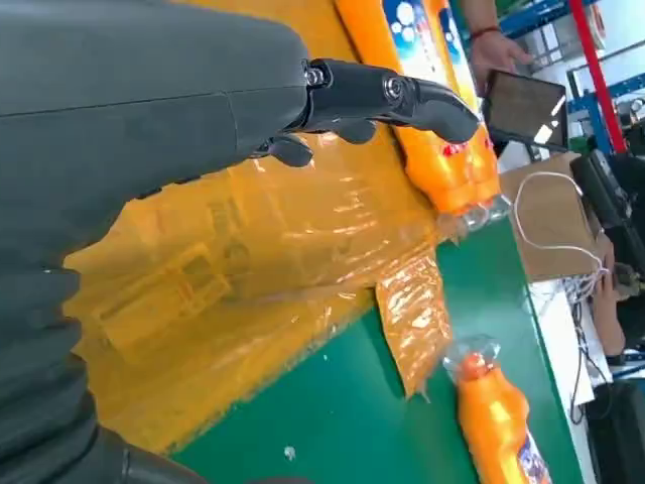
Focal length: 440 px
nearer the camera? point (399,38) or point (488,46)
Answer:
point (399,38)
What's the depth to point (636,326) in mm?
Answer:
1134
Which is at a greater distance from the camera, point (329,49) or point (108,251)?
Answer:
point (329,49)
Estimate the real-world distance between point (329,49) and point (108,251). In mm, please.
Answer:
309
